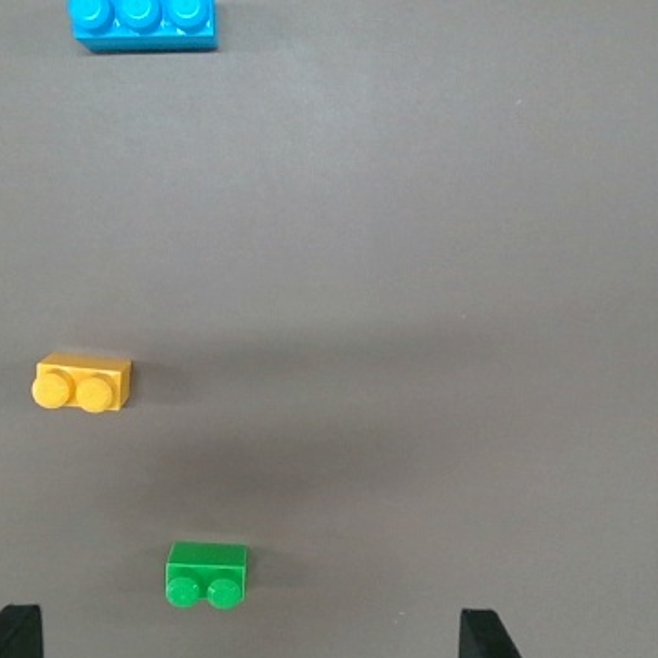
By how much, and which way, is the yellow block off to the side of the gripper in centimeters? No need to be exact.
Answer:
left: 14 centimeters
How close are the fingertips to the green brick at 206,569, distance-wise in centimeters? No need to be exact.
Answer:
42 centimeters
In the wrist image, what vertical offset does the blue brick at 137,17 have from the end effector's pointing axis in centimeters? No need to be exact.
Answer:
up: 26 centimeters
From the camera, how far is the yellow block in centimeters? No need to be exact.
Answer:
52 centimeters
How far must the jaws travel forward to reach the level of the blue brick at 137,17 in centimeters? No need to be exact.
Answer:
32 centimeters
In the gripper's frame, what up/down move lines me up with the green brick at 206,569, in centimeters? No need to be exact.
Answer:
down: 14 centimeters
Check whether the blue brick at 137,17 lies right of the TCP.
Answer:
no
